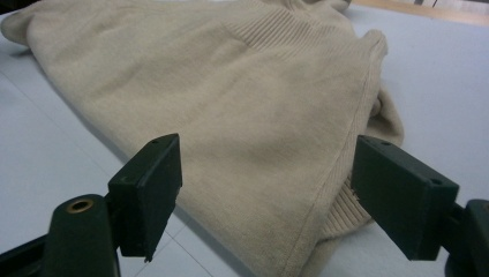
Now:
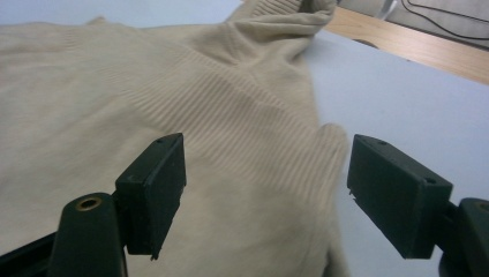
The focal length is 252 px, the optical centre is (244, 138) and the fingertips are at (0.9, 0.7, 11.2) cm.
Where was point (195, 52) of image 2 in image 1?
[262, 2]
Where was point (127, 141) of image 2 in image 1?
[219, 47]
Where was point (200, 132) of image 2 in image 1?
[271, 44]
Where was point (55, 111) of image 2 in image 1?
[168, 29]
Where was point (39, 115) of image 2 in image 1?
[155, 34]
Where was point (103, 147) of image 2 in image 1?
[203, 49]
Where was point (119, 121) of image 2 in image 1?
[214, 34]
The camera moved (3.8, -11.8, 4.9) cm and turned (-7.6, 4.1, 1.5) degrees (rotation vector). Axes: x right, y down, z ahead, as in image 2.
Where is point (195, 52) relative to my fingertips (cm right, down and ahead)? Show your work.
Match in image 1: (262, 2)
Lens distortion: small
Without the rotation = (262, 2) rotated by (7.6, -4.1, -1.5) degrees = (240, -45)
Parallax in y = -45 − 52 = -97 px
Pixels from centre = -45 − 138 = -183 px
Depth = (focal length × move down − pixels from centre × move ahead) ÷ parallax = (252 × (-11.8) − (-183) × 4.9) ÷ (-97) = (-2973.6 − (-896.7)) ÷ (-97) = -2076.9 ÷ (-97) = 21.4 cm
Right of the camera = (x − centre x) × depth ÷ focal length = (195 − 244) × 21.4 ÷ 252 = -4.2 cm
Down from the camera = (y − centre y) × depth ÷ focal length = (52 − 138) × 21.4 ÷ 252 = -7.3 cm
From the fingertips = (right, down, depth) − fingertips = (-4.2, -7.3, 21.4) − (0.9, 0.7, 11.2) = (-5.1, -8.0, 10.2) cm
Would closing now pinch that exact spot? no
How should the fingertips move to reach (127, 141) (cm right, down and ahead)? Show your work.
Match in image 1: (219, 47)
Lens distortion: small
Without the rotation = (219, 47) rotated by (7.6, -4.1, -1.5) degrees = (196, 7)
Parallax in y = 7 − 141 = -134 px
Pixels from centre = 7 − 138 = -131 px
Depth = (focal length × move down − pixels from centre × move ahead) ÷ parallax = (252 × (-11.8) − (-131) × 4.9) ÷ (-134) = (-2973.6 − (-641.9)) ÷ (-134) = -2331.7 ÷ (-134) = 17.4 cm
Right of the camera = (x − centre x) × depth ÷ focal length = (127 − 244) × 17.4 ÷ 252 = -8.1 cm
Down from the camera = (y − centre y) × depth ÷ focal length = (141 − 138) × 17.4 ÷ 252 = 0.2 cm
From the fingertips = (right, down, depth) − fingertips = (-8.1, 0.2, 17.4) − (0.9, 0.7, 11.2) = (-9.0, -0.5, 6.2) cm
Would closing now pinch that exact spot? no
